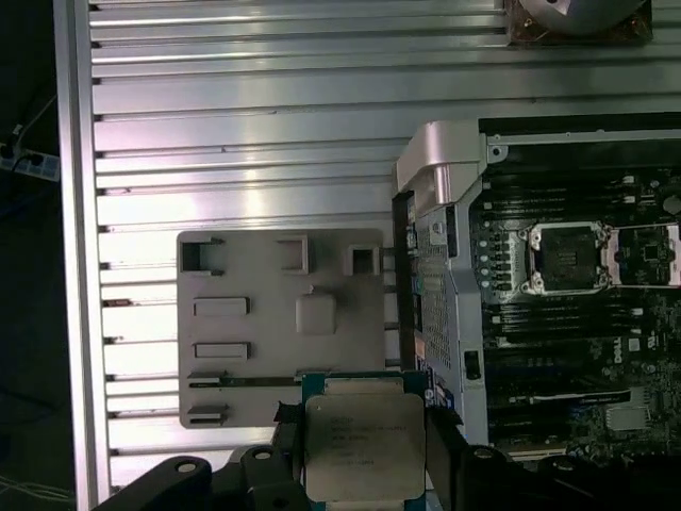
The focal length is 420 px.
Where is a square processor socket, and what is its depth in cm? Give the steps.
Position in the image: (564, 249)
Edges: (529, 258), (600, 258)
Apparent size = 600 - 529 = 71 px
True size ≈ 7.7 cm
Distance from the camera = focal length × true size / apparent size = 420 × 7.7 / 71 = 45.5 cm
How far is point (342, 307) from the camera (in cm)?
45.0
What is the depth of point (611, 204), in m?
0.442
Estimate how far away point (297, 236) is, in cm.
41.2
